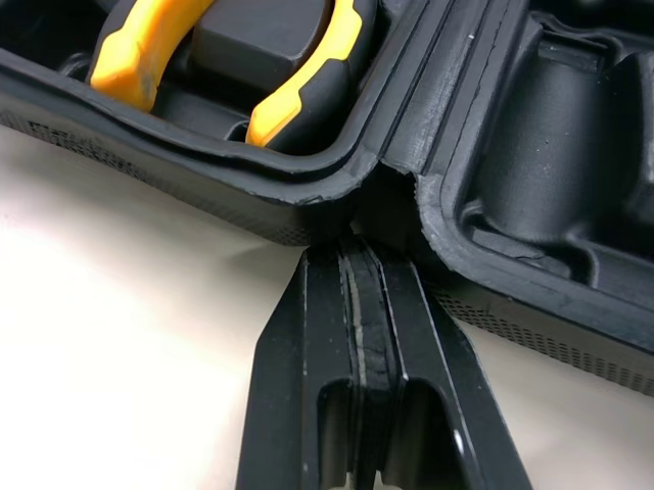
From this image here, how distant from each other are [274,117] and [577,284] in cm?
6.1

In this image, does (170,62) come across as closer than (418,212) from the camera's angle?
No

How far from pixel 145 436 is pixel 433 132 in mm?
84

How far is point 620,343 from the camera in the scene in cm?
5.8

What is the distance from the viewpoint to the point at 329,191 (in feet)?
0.211

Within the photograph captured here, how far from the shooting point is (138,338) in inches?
3.55

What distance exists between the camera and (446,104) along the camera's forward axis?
78 mm

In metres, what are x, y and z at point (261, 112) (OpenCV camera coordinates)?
(-0.013, -0.026, 0.080)

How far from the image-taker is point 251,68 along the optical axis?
0.094 m

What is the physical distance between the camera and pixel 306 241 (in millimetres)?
78

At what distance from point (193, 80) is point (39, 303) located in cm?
6.6

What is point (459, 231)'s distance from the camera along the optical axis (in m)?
0.067

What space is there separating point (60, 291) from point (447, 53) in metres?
0.103

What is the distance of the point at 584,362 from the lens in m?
0.072

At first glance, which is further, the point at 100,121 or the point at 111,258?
the point at 111,258

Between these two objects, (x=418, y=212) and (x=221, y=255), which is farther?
(x=221, y=255)

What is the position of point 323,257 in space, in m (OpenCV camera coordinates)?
(0.000, 0.003, 0.071)

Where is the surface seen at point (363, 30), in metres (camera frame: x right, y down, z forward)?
(0.008, -0.047, 0.089)

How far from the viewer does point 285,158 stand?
0.065 metres

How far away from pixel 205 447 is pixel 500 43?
106mm
